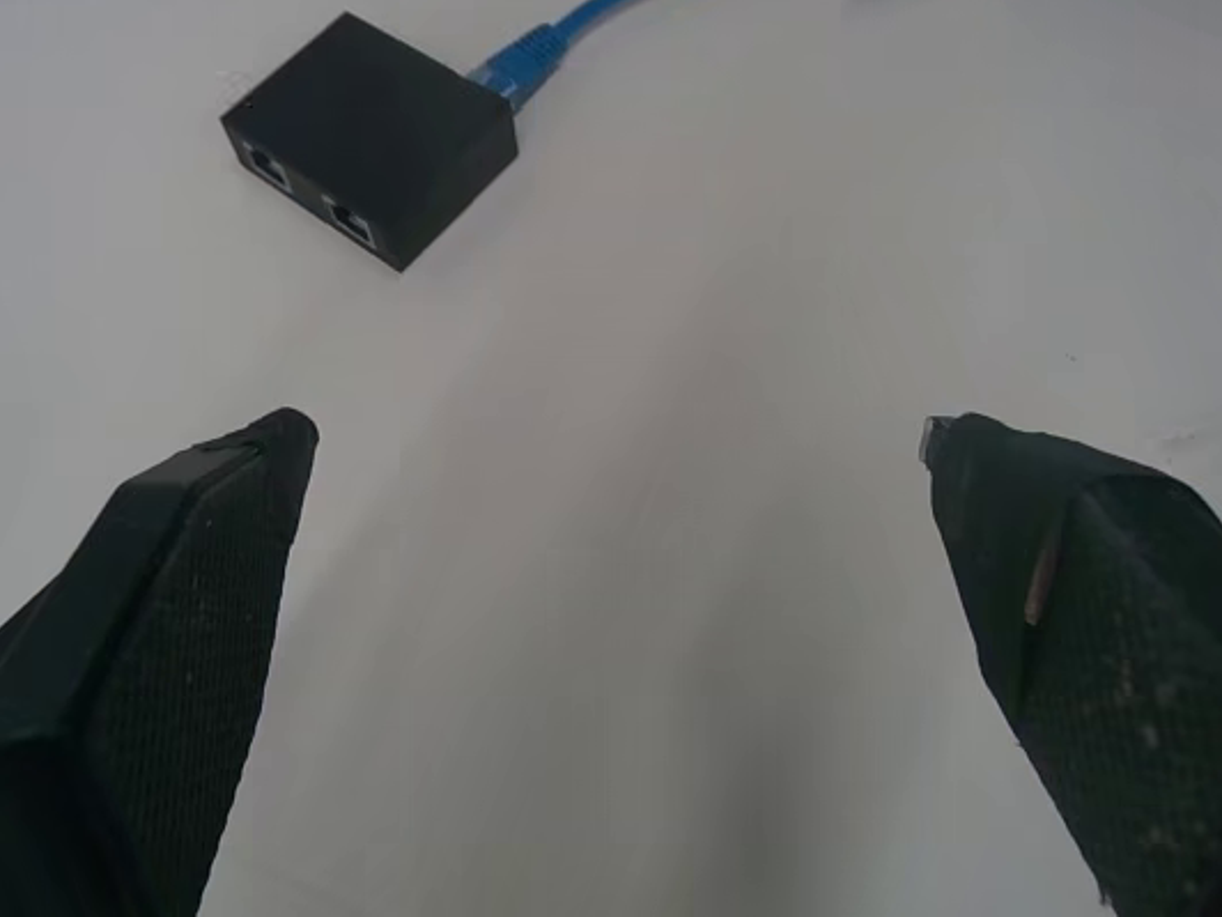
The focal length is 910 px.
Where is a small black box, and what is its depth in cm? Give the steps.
Location: (366, 129)
Edge pixels: (280, 70), (473, 199)
Span in pixels = sqrt((473 - 280)^2 + (199 - 70)^2) = 232 px
Physical span: about 5.6 cm
Distance from the camera = focal length * physical span / span in pixels = 910 * 5.6 / 232 = 22.0 cm
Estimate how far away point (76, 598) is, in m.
0.064
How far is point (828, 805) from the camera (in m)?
0.145
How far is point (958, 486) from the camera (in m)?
0.093
